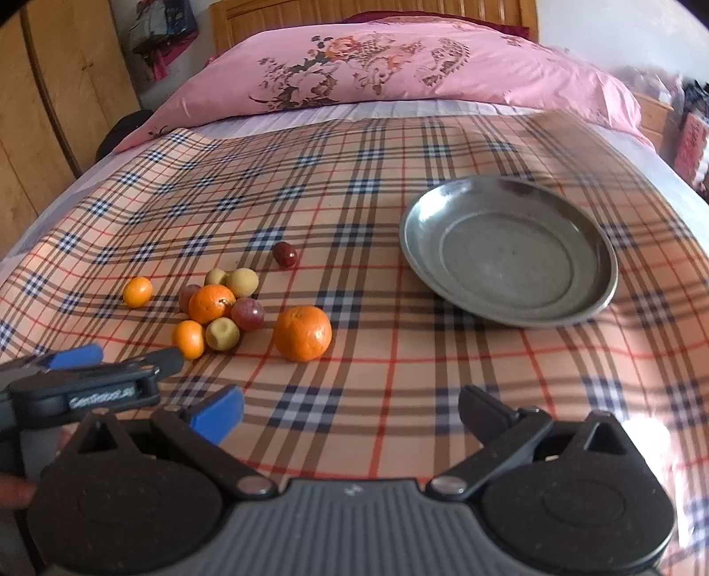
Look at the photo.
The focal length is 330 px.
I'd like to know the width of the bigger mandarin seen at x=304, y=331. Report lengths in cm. Approximately 4.3cm.
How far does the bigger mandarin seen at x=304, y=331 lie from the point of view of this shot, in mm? Approximately 229mm.
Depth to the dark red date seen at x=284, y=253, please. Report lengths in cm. Approximately 31.1cm.
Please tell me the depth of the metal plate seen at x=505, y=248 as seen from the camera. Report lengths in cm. Approximately 29.6cm.
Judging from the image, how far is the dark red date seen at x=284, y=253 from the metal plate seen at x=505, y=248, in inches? Approximately 8.5in.
